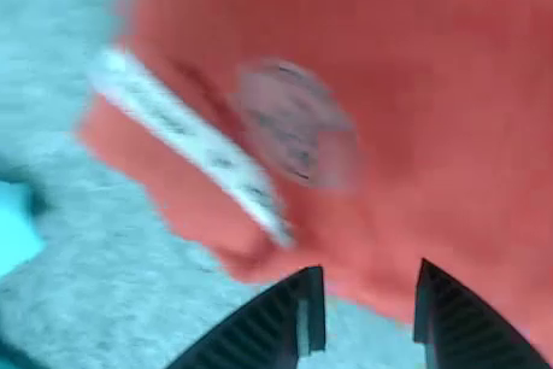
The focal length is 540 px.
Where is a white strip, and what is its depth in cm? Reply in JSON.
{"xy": [194, 147], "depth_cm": 17.0}
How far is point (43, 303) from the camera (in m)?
0.203
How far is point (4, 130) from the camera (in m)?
0.182
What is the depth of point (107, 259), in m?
0.193
